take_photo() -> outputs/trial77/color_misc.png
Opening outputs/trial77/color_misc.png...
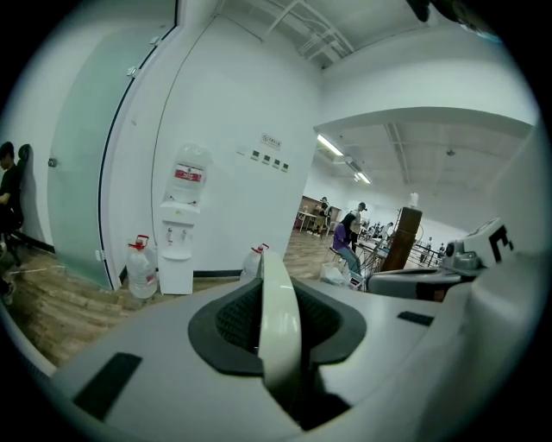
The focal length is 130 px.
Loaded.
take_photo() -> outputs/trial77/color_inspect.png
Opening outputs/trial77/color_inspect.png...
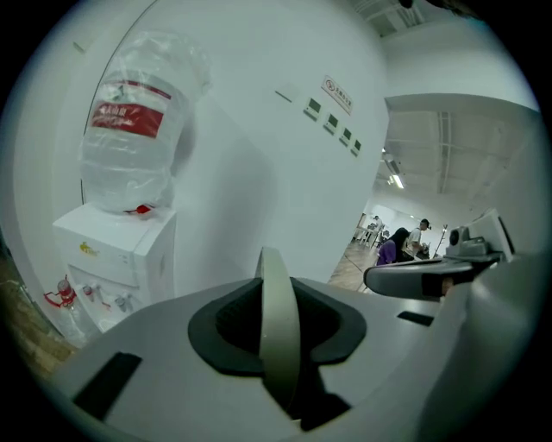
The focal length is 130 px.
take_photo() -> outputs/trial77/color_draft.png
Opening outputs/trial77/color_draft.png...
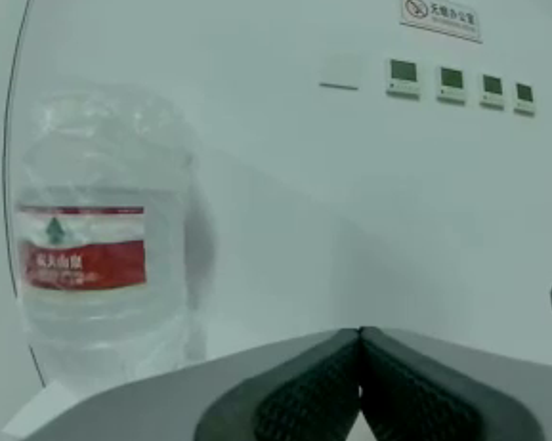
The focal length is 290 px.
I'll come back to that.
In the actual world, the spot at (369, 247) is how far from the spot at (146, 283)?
They're about 1.3 feet apart.
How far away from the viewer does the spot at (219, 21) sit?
Approximately 1.8 feet.
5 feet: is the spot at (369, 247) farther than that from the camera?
No
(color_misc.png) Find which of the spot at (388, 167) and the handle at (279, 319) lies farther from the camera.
The spot at (388, 167) is more distant.
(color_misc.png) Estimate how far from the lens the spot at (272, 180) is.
Around 4.6 feet.
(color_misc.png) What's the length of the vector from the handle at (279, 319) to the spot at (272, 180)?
~4.6 feet
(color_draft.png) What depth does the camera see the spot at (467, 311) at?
That's 1.9 feet.
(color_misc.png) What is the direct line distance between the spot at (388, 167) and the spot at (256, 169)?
Estimated: 16.7 feet.
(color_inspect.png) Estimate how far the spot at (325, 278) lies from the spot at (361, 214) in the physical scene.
Somewhere around 2.0 feet.
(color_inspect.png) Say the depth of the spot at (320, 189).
About 2.2 feet.
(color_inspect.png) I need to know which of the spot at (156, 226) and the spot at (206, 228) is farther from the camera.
The spot at (206, 228) is further.
